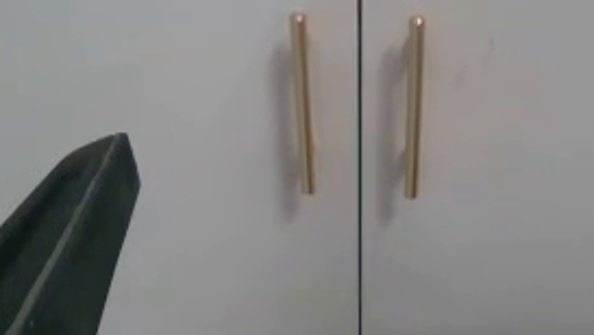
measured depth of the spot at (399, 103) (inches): 21.1
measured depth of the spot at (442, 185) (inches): 22.5
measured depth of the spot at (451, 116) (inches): 21.1
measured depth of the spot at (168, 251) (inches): 25.1
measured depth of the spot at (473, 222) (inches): 23.2
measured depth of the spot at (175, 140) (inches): 22.5
